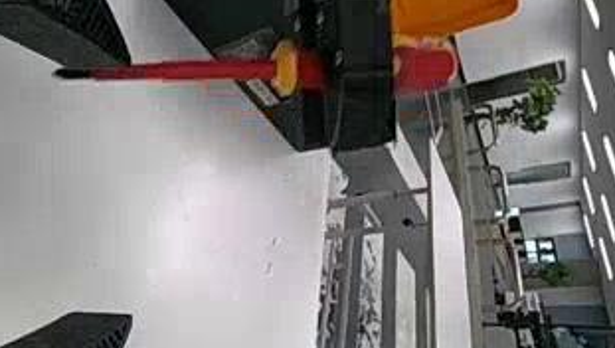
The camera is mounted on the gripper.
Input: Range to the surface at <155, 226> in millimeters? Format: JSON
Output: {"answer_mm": 377}
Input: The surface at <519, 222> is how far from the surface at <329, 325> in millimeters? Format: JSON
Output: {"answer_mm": 10161}
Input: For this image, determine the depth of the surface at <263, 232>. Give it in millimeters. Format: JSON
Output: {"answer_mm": 530}
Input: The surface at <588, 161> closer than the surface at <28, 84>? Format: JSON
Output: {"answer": false}
